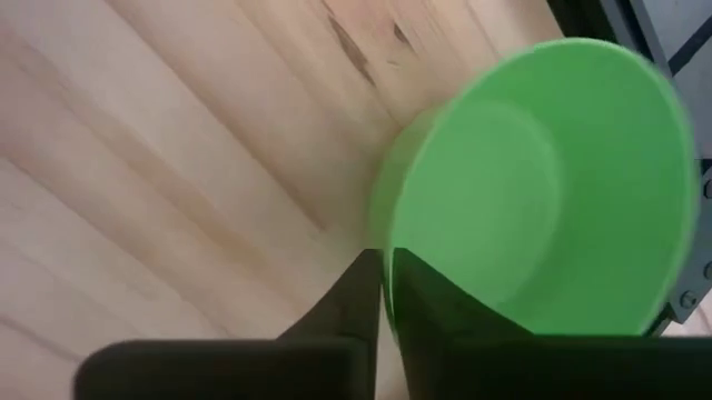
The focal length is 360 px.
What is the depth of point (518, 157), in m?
0.151
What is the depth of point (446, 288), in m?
0.078
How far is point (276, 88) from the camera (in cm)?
12.1
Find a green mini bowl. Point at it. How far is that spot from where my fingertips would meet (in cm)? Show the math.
Where the fingertips would meet: at (388, 263), depth ≈ 10.9 cm
Green mini bowl: at (534, 189), depth ≈ 15.7 cm
Forward = object depth − fingertip depth = 15.7 − 10.9 = 4.8 cm
Right of the fingertips ≈ 6.9 cm
Down from the fingertips ≈ -2.4 cm
Total distance = √(forward² + right² + down²) = √(4.8² + 6.9² + (-2.4)²) = 8.7 cm
